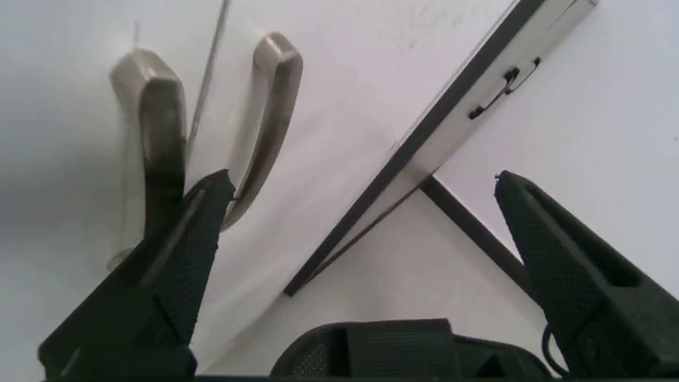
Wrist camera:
Input: camera to the spot at [587, 60] distance pls
Answer in centimeters. No need to be exact. Answer in JSON.
Output: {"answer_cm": 86}
Input: Distance, the spot at [650, 176] to the spot at [568, 193] in centimeters? No need to be exact. Answer in JSON.
Output: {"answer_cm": 18}
Input: Distance of the spot at [611, 220] from the lens in centimeters? No need to be exact. Answer in JSON.
Output: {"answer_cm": 95}
Input: So how far away from us is the spot at [2, 231] in this picture in centimeters? No need to be exact. Answer in JSON.
Output: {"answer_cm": 10}
Input: The spot at [650, 176] is how far from the camera in centimeters? No need to be exact. Answer in JSON.
Output: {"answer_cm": 87}
